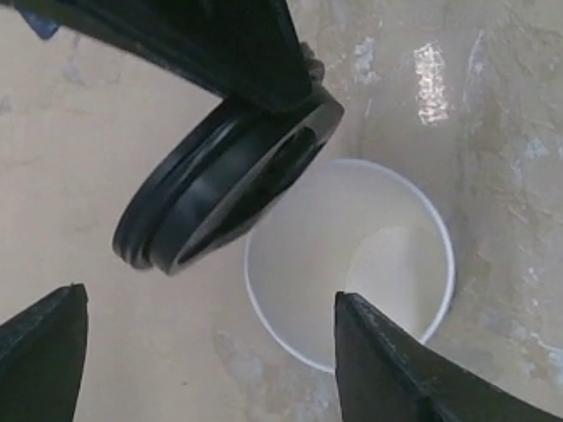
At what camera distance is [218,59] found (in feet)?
0.513

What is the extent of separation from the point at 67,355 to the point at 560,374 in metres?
0.278

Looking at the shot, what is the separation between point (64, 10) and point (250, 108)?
5.2cm

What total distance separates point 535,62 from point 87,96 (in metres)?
0.308

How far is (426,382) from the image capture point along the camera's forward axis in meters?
0.094

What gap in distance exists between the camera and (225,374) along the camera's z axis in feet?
1.323

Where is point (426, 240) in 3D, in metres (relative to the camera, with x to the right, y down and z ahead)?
(0.080, 0.016, 0.369)

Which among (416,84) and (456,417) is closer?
(456,417)

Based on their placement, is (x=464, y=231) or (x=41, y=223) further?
(x=41, y=223)

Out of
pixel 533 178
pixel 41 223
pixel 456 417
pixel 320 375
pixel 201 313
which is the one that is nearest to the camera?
pixel 456 417

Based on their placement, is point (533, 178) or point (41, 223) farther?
point (41, 223)

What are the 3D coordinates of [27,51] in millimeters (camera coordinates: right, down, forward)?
(-206, -130, 515)

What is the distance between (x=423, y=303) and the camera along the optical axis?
364 millimetres

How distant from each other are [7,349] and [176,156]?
8.0 cm

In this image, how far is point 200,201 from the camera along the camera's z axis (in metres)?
0.173

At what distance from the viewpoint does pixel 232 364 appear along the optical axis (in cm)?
40.2

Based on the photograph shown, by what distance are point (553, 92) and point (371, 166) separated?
14.2 centimetres

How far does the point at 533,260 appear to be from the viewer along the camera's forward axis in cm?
34.6

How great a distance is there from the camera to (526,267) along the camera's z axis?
1.138 ft

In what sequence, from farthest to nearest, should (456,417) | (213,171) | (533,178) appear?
(533,178), (213,171), (456,417)

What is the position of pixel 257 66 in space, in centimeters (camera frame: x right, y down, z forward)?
(-0.6, -3.6, 16.3)

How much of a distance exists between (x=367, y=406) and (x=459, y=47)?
0.306 meters

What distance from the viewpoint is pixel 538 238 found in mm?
347
